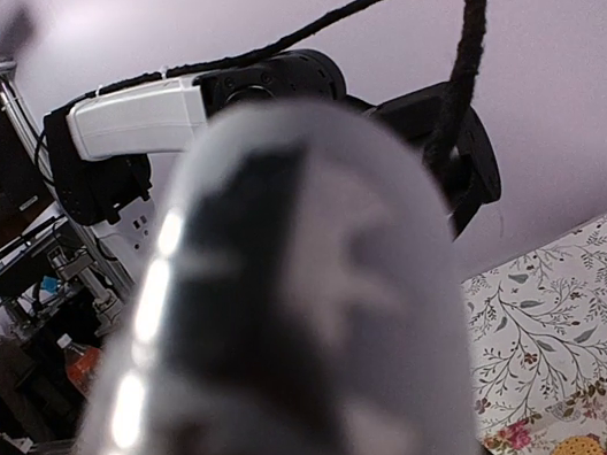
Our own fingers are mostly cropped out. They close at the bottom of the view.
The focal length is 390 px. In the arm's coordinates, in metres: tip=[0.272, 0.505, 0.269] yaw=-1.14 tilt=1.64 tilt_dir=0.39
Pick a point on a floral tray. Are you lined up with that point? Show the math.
Floral tray: at (598, 413)
Where the gripper would land, going straight down: below the image
Gap right in the image ≈ 0.148 m
Gap up in the image ≈ 0.123 m
Image right, in the arm's axes = (cos(yaw), sin(yaw)) = (cos(-1.14), sin(-1.14)) = (0.418, -0.909)
Image up, in the arm's axes = (-sin(yaw), cos(yaw)) = (0.909, 0.418)
Move = gap right × image right + gap up × image up = 0.148 × (0.418, -0.909) + 0.123 × (0.909, 0.418) = (0.174, -0.083) m
Goal = tip + move = (0.272, 0.505) + (0.174, -0.083) = (0.446, 0.422) m
Distance to move = √(0.174² + (-0.083)²) = 0.193 m
Lined up (within 0.02 m)? 0.193 ≥ 0.02, so no
